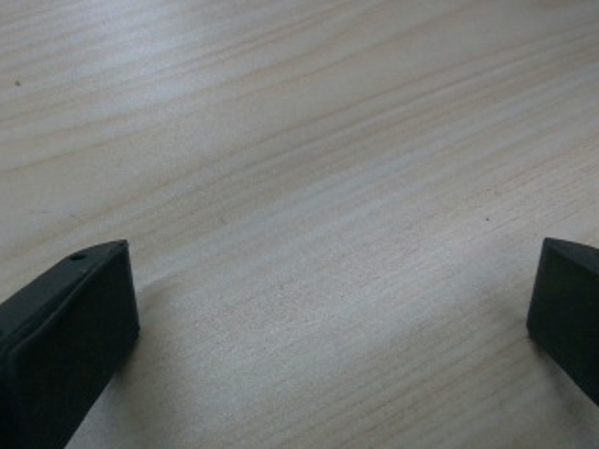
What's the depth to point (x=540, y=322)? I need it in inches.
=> approximately 3.8 in
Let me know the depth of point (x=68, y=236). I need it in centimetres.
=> approximately 13.7 cm
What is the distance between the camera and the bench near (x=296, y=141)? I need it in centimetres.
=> approximately 15.6 cm
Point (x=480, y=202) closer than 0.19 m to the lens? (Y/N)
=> Y
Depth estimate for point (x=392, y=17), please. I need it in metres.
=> approximately 0.191 m
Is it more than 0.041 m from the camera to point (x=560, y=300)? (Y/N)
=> Y
